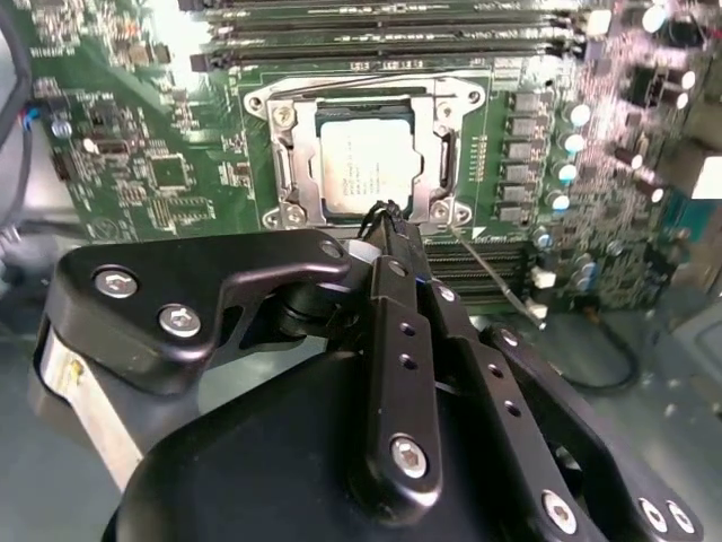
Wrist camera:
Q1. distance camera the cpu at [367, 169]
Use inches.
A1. Roughly 7.9 inches

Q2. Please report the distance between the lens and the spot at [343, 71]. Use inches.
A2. Roughly 7.3 inches

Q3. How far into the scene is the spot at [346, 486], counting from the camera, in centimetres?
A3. Roughly 6.5 centimetres

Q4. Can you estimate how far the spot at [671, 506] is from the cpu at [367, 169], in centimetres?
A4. Roughly 15.8 centimetres

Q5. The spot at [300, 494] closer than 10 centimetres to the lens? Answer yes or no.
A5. Yes

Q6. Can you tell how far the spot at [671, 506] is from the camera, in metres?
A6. Roughly 0.084 metres

